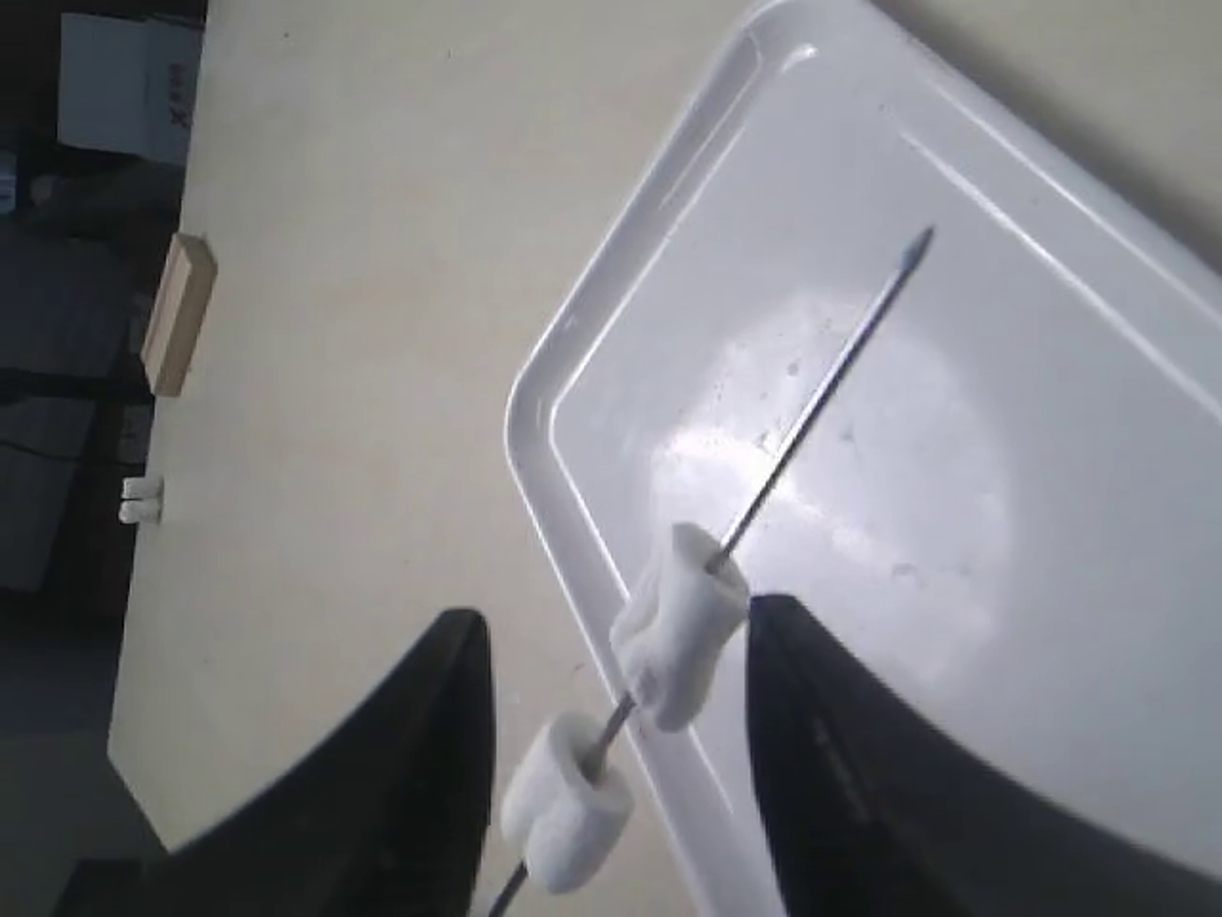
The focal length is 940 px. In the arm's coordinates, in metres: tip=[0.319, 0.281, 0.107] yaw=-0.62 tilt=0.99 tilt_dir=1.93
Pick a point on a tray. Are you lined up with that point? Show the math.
Tray: at (995, 516)
Where the gripper would land, going straight down: (1059, 639)
Offset right in the image ≈ -0.012 m
Offset up in the image ≈ 0.026 m
Image right, in the arm's axes = (cos(yaw), sin(yaw)) = (cos(-0.62), sin(-0.62)) = (0.814, -0.581)
Image up, in the arm's axes = (-sin(yaw), cos(yaw)) = (0.581, 0.814)
Move = offset right × image right + offset up × image up = -0.012 × (0.814, -0.581) + 0.026 × (0.581, 0.814) = (0.005, 0.028) m
Target = tip + move = (0.319, 0.281) + (0.005, 0.028) = (0.324, 0.309) m
Length of the move = √(0.005² + 0.028²) = 0.028 m
Lined up (within 0.02 m)? 0.028 ≥ 0.02, so no
